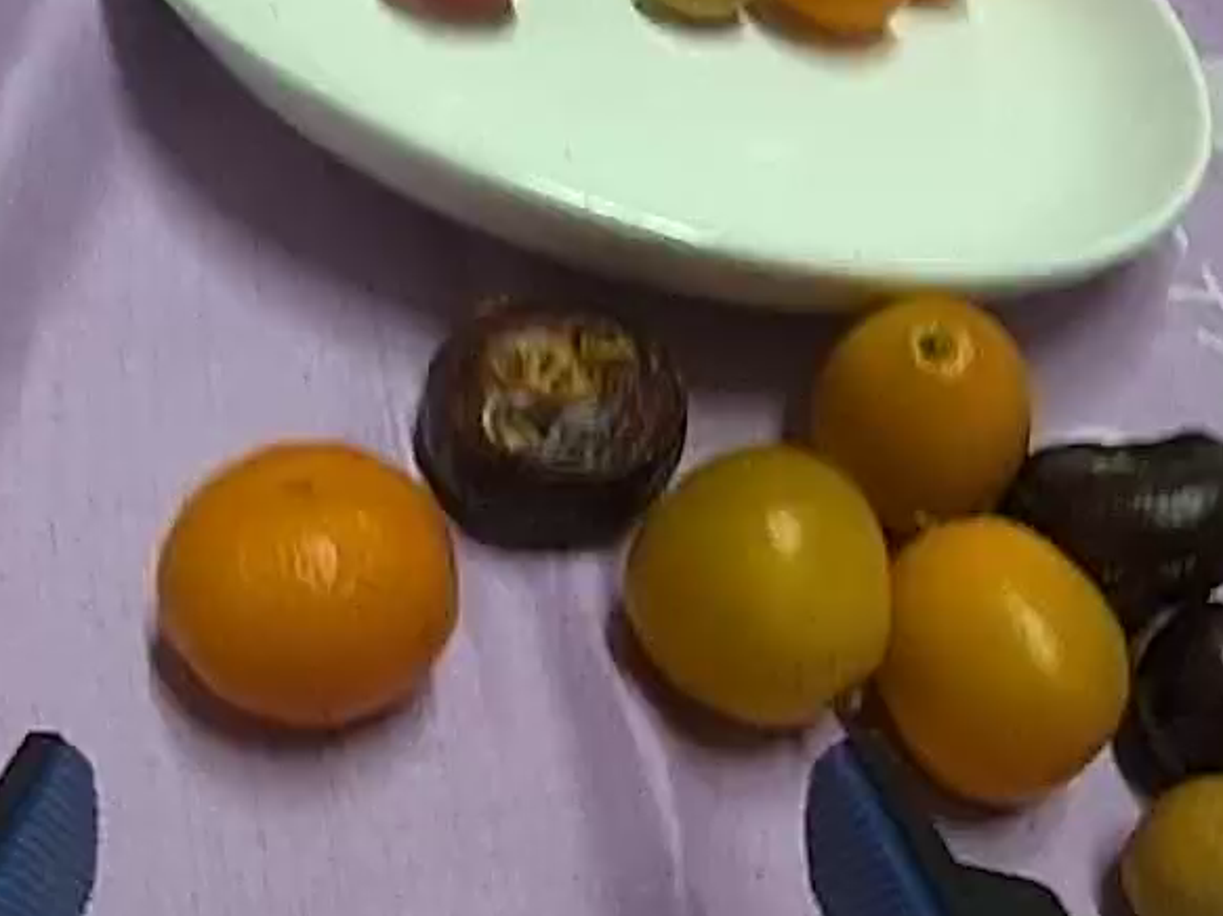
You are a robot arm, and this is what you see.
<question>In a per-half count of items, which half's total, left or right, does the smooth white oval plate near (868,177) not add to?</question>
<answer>Left</answer>
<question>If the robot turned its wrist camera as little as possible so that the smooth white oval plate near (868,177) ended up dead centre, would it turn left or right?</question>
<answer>Right</answer>
